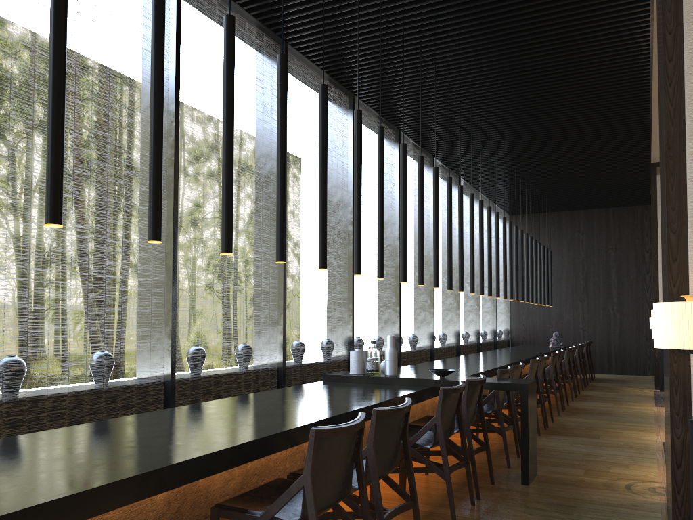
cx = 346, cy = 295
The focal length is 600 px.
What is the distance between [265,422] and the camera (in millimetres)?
3141

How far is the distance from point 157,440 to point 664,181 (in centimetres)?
291

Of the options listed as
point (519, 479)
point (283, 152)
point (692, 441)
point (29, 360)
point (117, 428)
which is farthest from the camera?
point (29, 360)

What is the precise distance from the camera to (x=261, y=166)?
5.90 m

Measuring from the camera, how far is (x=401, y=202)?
540cm

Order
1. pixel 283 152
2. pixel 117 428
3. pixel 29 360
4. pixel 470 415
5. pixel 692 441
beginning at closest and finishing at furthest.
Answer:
1. pixel 692 441
2. pixel 117 428
3. pixel 283 152
4. pixel 470 415
5. pixel 29 360

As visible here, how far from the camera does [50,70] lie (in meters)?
2.22

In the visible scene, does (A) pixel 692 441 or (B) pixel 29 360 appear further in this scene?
(B) pixel 29 360

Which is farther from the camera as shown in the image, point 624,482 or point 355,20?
point 355,20

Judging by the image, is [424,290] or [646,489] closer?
[646,489]

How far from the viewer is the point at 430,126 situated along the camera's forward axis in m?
8.40

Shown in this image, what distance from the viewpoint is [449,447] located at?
4109mm

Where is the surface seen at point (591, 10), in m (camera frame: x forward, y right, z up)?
(5.26, 2.15, 2.50)

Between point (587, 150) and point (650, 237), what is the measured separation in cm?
540

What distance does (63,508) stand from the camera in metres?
1.80

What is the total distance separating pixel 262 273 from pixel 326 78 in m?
2.42

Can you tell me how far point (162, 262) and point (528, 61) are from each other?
172 inches

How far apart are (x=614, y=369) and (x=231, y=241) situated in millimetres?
13019

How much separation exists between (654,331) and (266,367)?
11.7 ft

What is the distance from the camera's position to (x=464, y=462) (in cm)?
403

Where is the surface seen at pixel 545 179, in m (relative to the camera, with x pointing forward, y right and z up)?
(11.46, 3.80, 2.21)

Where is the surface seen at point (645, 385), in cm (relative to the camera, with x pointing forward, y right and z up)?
(1165, 582, -175)

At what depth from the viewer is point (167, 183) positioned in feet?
14.6
